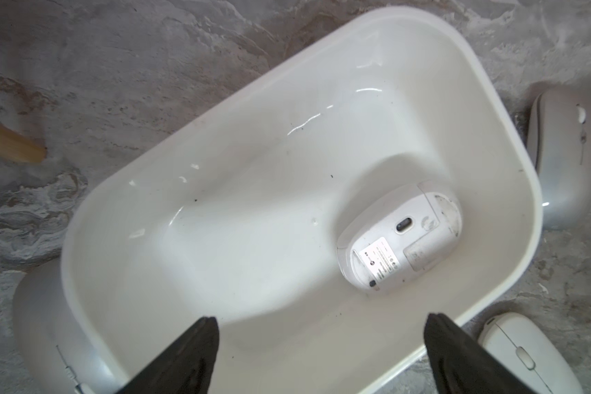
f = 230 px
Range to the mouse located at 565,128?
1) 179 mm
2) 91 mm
1
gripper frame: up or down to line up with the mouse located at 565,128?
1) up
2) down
1
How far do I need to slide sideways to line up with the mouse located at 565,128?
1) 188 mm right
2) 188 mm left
1
